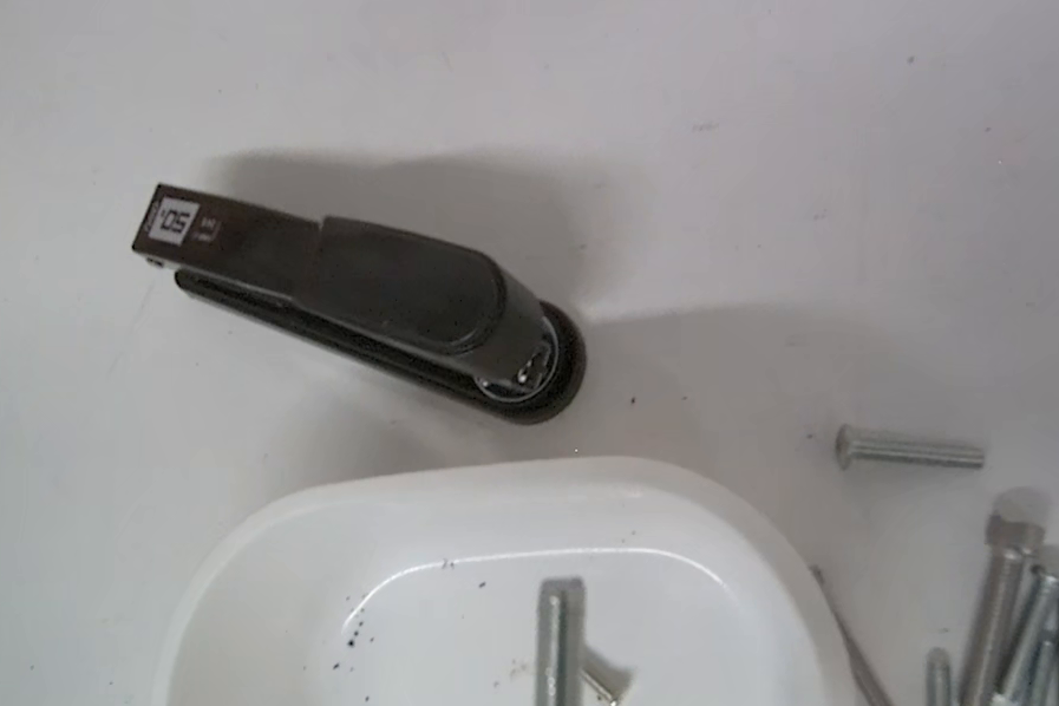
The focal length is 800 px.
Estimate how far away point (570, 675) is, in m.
0.096
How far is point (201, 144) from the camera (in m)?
0.302
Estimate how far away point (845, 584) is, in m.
0.217
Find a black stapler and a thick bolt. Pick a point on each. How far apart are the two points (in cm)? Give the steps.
Black stapler: at (407, 301), depth ~ 20.3 cm
Thick bolt: at (1014, 537), depth ~ 20.4 cm
Gap across the image ~ 16.5 cm
Depth gap = 20.4 - 20.3 = 0.1 cm
Straight-line distance = sqrt(gap across the image**2 + depth gap**2) = sqrt(16.5**2 + 0.1**2) = 16.5 cm
